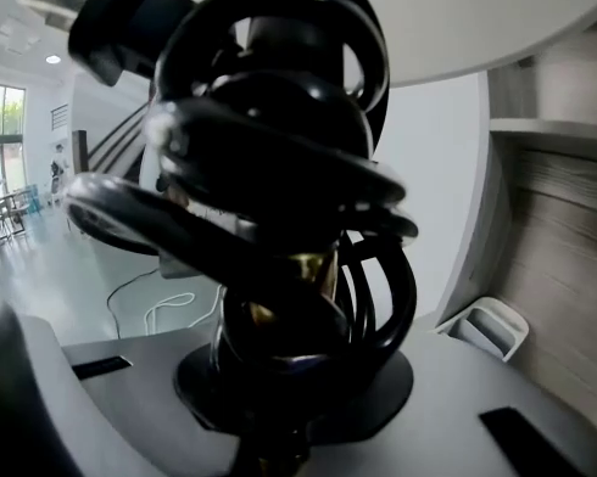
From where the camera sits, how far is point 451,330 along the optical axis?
218 mm

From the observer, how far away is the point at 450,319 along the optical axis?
0.215 meters

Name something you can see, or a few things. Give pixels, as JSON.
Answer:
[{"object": "black cord", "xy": [282, 145]}]

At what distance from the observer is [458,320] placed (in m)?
0.211

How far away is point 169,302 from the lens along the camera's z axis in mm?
937
